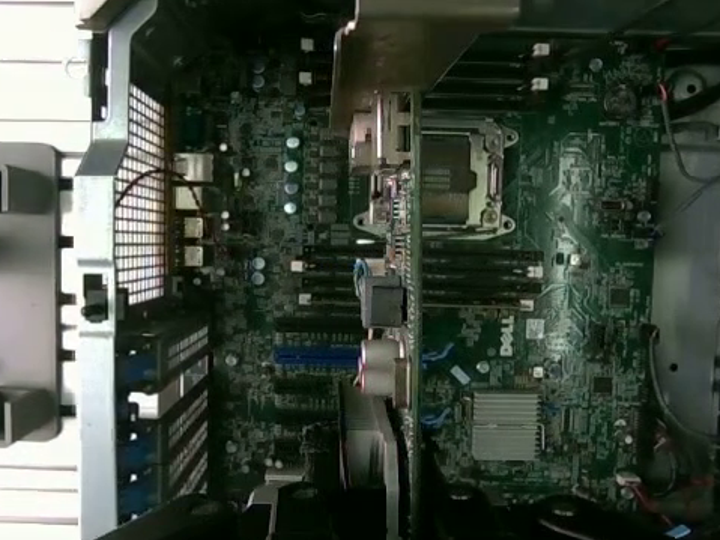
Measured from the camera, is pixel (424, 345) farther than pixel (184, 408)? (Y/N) Y
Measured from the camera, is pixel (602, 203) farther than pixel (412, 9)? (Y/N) Y
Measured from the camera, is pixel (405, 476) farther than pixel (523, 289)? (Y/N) N
